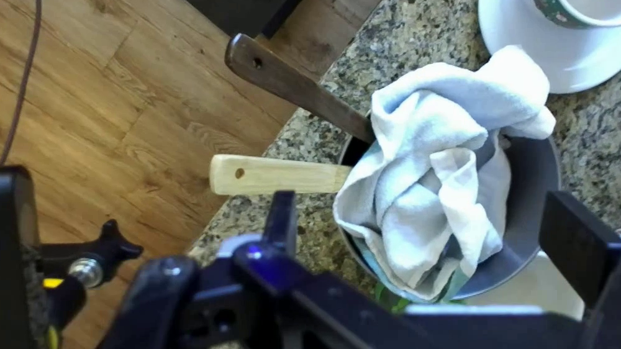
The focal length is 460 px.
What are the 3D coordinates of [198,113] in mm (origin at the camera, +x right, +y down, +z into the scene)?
(-336, -185, 1384)

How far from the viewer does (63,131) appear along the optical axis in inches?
55.31

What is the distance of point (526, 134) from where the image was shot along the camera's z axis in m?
0.381

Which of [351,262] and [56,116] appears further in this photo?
[56,116]

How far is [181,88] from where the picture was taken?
1.368 metres

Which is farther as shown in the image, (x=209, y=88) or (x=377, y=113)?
(x=209, y=88)

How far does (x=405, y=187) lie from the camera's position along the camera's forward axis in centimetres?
36.5

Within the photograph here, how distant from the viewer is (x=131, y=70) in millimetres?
1360

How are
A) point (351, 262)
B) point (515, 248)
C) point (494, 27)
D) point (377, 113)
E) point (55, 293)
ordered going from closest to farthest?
point (55, 293) → point (377, 113) → point (515, 248) → point (494, 27) → point (351, 262)

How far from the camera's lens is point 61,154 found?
1.420 meters

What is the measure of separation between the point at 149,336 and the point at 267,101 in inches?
51.75

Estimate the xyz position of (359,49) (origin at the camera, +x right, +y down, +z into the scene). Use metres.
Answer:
(0.052, -0.134, 0.479)

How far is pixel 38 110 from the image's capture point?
1.393 metres

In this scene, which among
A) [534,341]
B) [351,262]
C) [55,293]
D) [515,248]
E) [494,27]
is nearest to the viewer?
[534,341]

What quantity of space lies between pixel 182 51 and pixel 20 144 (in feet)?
1.877

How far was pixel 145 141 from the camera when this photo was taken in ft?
4.614

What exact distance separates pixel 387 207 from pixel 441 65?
123 mm

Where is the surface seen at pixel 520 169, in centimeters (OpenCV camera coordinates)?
(20.1, -0.5, 42.7)

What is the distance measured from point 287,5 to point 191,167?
56.5 cm

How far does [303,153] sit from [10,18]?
1267mm

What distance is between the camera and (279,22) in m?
1.260

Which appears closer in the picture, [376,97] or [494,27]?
[376,97]

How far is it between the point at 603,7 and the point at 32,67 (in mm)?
1454
